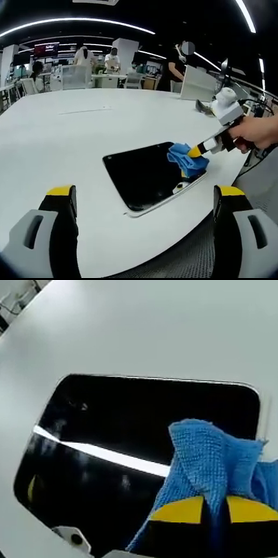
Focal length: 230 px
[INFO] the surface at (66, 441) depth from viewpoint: 217 millimetres.
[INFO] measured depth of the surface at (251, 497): 99 millimetres.
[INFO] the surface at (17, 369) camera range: 386 millimetres.
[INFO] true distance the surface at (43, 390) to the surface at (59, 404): 63 millimetres.
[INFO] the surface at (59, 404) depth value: 251 millimetres.
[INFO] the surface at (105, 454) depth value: 186 millimetres.
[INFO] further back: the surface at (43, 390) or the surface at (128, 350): The surface at (43, 390).
